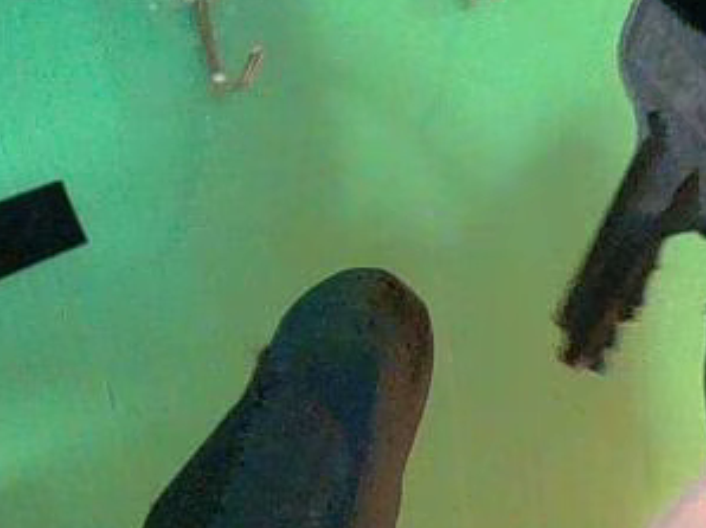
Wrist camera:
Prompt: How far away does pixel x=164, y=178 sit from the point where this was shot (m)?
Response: 0.259 m

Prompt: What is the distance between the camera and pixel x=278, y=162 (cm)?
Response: 28.1 cm

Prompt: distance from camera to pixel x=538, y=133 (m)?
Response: 0.356 m

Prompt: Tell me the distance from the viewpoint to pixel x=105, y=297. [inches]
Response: 10.1 in

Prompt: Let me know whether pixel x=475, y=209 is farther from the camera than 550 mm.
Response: no

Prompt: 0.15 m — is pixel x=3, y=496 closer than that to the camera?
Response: no

